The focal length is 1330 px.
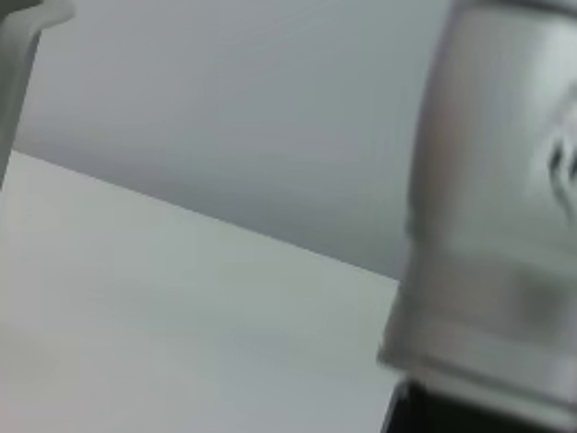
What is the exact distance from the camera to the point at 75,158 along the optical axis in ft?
3.177

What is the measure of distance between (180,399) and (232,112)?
339 mm

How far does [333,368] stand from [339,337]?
0.048m

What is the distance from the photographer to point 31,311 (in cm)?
68.9

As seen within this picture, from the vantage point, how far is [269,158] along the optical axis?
94.4 cm

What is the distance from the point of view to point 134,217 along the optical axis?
878 millimetres

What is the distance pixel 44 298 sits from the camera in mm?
712

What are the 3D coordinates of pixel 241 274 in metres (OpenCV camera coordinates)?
(-0.029, 0.036, 0.829)

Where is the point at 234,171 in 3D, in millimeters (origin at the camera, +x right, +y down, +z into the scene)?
(-38, -32, 951)

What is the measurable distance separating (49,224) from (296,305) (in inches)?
6.26

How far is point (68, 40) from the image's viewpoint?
944 millimetres

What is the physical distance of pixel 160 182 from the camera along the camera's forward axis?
3.157ft

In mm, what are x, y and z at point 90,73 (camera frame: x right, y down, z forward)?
(-139, -101, 949)

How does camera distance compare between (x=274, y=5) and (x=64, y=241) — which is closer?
(x=64, y=241)

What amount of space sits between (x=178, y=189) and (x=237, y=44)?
11.4 centimetres

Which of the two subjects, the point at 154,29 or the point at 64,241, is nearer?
the point at 64,241

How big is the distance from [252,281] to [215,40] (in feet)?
0.642

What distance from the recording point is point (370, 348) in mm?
767

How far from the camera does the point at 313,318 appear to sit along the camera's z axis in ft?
2.597

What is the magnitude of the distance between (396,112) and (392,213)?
72 millimetres
